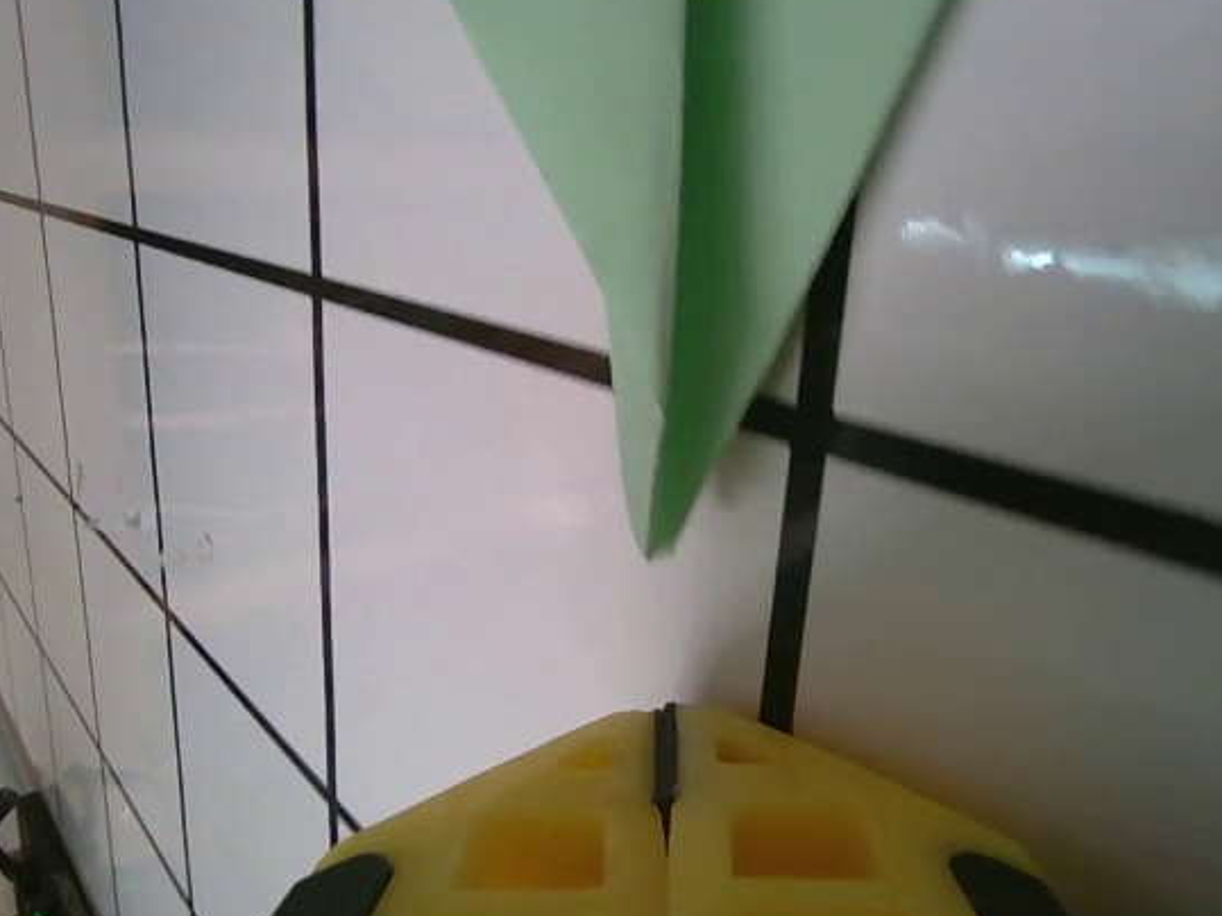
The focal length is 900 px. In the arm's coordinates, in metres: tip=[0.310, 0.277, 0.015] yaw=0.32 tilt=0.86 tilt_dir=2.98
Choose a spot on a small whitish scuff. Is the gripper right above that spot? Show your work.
Small whitish scuff: at (1204, 273)
Going straight down, the gripper lands at: (701, 745)
Error right in the image ~ 0.046 m
Error up in the image ~ 0.048 m
Image right, in the arm's axes = (cos(yaw), sin(yaw)) = (cos(0.32), sin(0.32)) = (0.949, 0.315)
Image up, in the arm's axes = (-sin(yaw), cos(yaw)) = (-0.315, 0.949)
Move = error right * image right + error up * image up = 0.046 * (0.949, 0.315) + 0.048 * (-0.315, 0.949) = (0.029, 0.060) m
Target = tip + move = (0.310, 0.277) + (0.029, 0.060) = (0.339, 0.337) m
Distance to move = sqrt(0.029**2 + 0.060**2) = 0.067 m
Lined up (within 0.02 m)? 0.067 >= 0.02, so no
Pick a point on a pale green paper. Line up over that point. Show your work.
Pale green paper: at (697, 46)
Going straight down, the gripper lands at: (701, 745)
Error right in the image ~ 0.006 m
Error up in the image ~ 0.071 m
Image right, in the arm's axes = (cos(yaw), sin(yaw)) = (cos(0.32), sin(0.32)) = (0.949, 0.315)
Image up, in the arm's axes = (-sin(yaw), cos(yaw)) = (-0.315, 0.949)
Move = error right * image right + error up * image up = 0.006 * (0.949, 0.315) + 0.071 * (-0.315, 0.949) = (-0.017, 0.069) m
Target = tip + move = (0.310, 0.277) + (-0.017, 0.069) = (0.293, 0.346) m
Distance to move = sqrt((-0.017)**2 + 0.069**2) = 0.071 m
Lined up before moving (within 0.02 m)? 0.071 >= 0.02, so no
